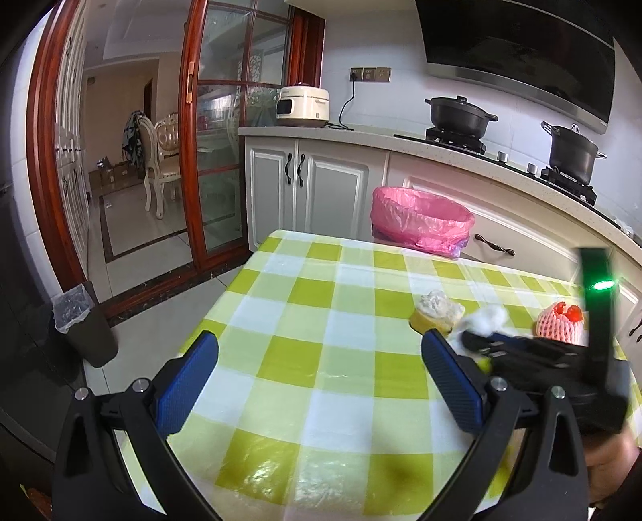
[request] Identify the one closer to the camera: pixel (x=180, y=171) or pixel (x=206, y=285). Tell me briefly.
[reply] Between pixel (x=180, y=171) and pixel (x=206, y=285), the one closer to the camera is pixel (x=180, y=171).
[request] Identify the one closer to the camera: pixel (x=452, y=398) or pixel (x=205, y=150). Tell me briefly.
[reply] Between pixel (x=452, y=398) and pixel (x=205, y=150), the one closer to the camera is pixel (x=452, y=398).
[request] Identify the one closer to the camera: pixel (x=403, y=77) or pixel (x=418, y=443). Tell me briefly.
[reply] Between pixel (x=403, y=77) and pixel (x=418, y=443), the one closer to the camera is pixel (x=418, y=443).
